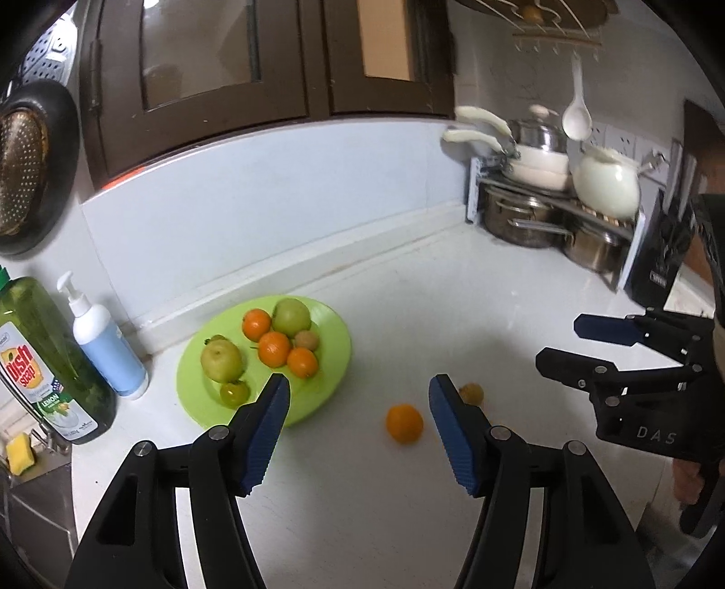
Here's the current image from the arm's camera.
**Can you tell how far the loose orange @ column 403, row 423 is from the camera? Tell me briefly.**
The depth of the loose orange @ column 403, row 423 is 22.1cm.

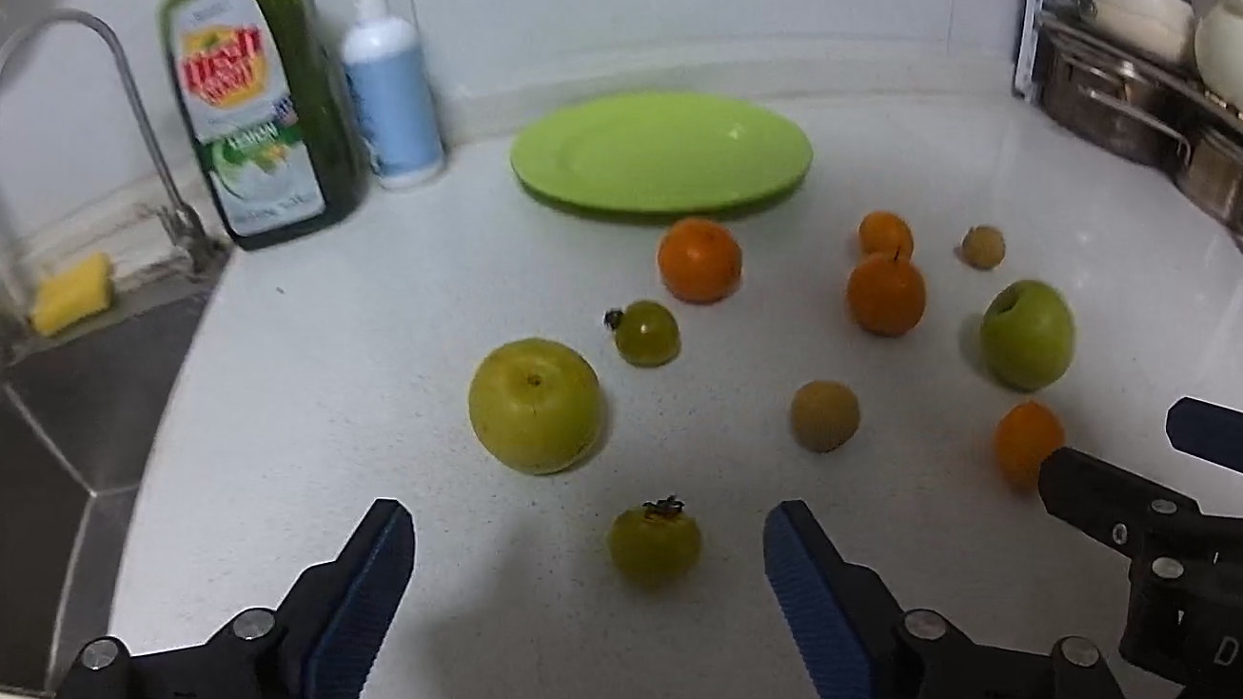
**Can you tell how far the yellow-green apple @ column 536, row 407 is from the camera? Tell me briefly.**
The depth of the yellow-green apple @ column 536, row 407 is 19.4cm.

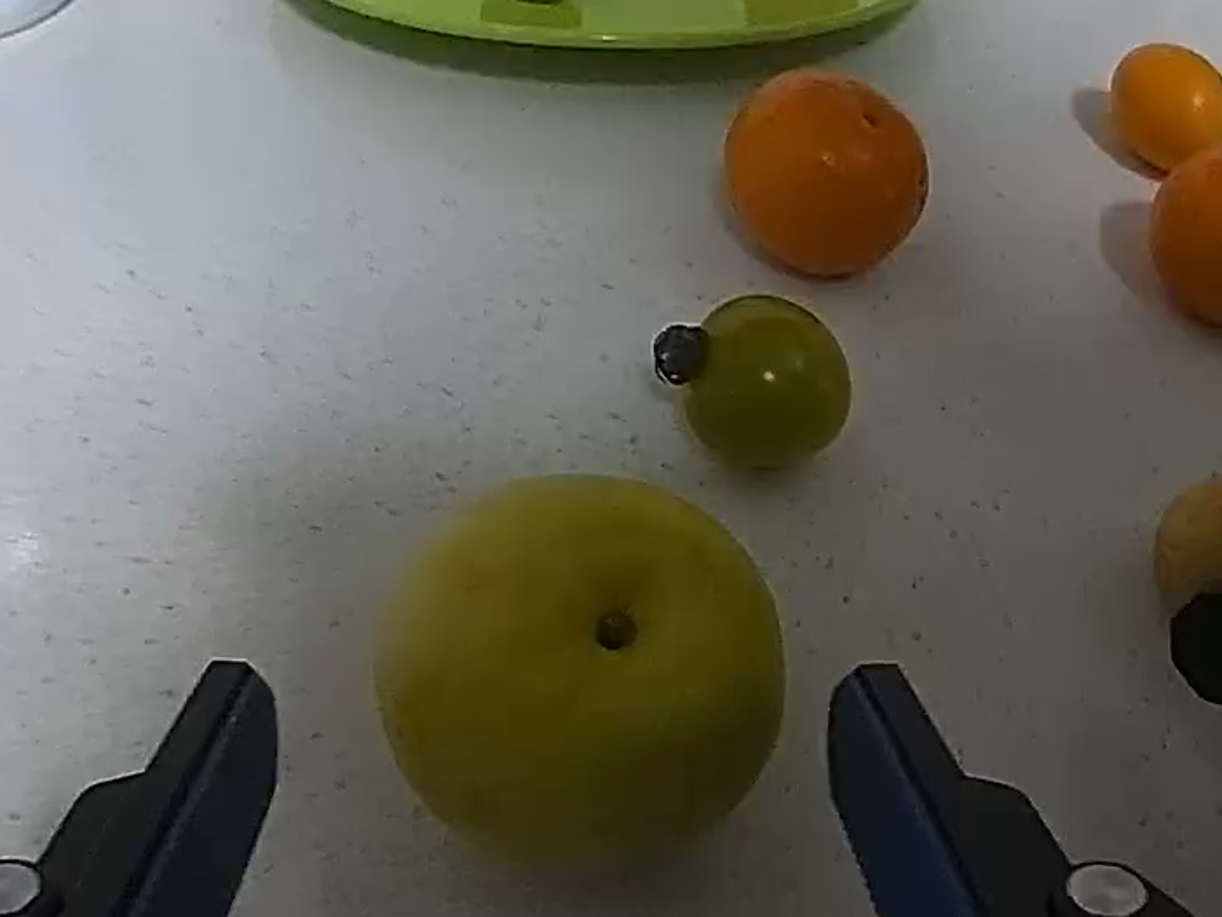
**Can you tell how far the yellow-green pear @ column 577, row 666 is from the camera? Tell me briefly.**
The depth of the yellow-green pear @ column 577, row 666 is 10.9cm.

